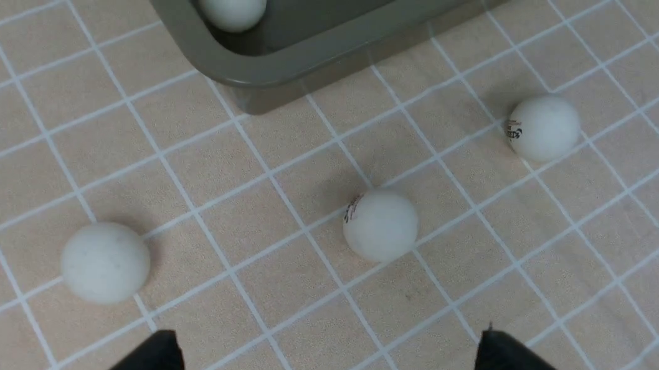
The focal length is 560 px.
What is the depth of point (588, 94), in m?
0.373
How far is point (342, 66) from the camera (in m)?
0.316
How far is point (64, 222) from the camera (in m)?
0.296
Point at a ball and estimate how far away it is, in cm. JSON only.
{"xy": [106, 252], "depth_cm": 25.8}
